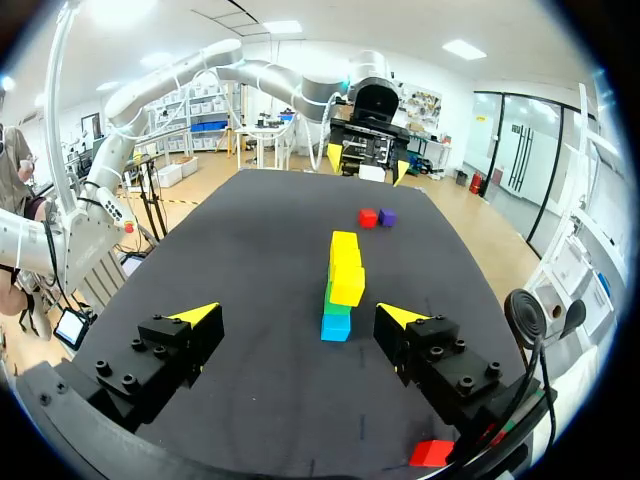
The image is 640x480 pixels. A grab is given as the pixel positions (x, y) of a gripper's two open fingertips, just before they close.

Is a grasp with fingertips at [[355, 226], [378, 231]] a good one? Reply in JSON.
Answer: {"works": false, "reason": "misses"}

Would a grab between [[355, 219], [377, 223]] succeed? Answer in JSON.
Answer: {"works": true}

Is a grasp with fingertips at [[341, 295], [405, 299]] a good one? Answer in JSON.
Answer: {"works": false, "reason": "finger_hits_object"}

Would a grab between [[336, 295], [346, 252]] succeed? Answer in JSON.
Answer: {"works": false, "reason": "too_narrow"}

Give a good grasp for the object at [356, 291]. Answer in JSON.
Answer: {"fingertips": [[311, 260], [373, 286]]}

